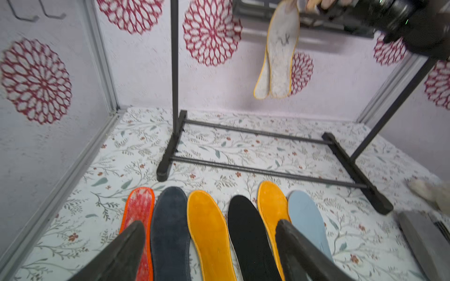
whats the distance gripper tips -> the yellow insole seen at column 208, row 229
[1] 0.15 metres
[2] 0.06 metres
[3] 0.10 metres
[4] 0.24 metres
[4]
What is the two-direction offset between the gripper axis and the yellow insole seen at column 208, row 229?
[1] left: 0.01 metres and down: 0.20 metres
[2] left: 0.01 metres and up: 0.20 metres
[1]
